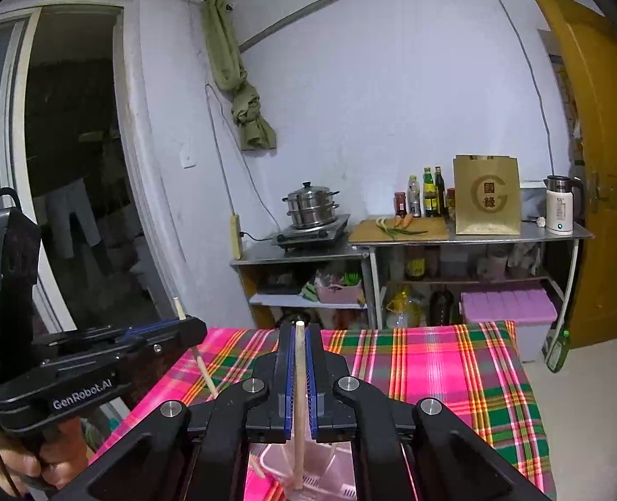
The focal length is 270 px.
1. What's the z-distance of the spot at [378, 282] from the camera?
1.2 meters
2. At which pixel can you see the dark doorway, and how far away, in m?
[79, 184], 1.8 meters
